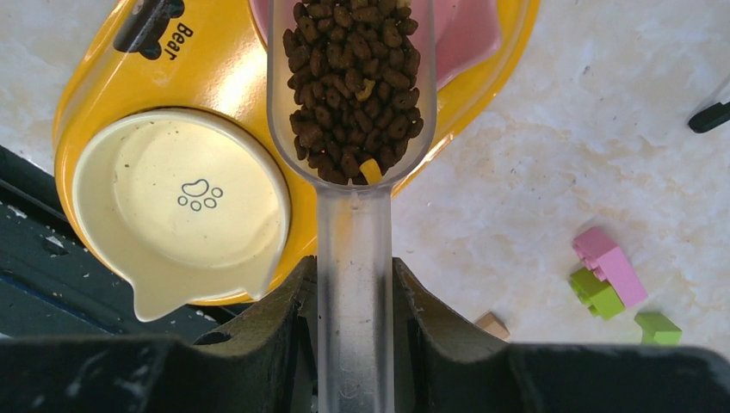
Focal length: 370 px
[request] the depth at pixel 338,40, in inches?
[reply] The range from the camera to pixel 338,40 is 4.6 inches.
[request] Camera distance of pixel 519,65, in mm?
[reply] Pixel 519,65 lies at roughly 253 millimetres from the camera.
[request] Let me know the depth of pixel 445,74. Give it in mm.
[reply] The camera is separated from pixel 445,74 by 208 millimetres.
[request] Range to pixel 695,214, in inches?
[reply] From the viewpoint of this photo, pixel 695,214 is 12.2 inches away.
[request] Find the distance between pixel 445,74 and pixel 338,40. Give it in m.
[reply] Taking depth into account, pixel 445,74 and pixel 338,40 are 0.109 metres apart.
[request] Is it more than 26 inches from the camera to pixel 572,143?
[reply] no
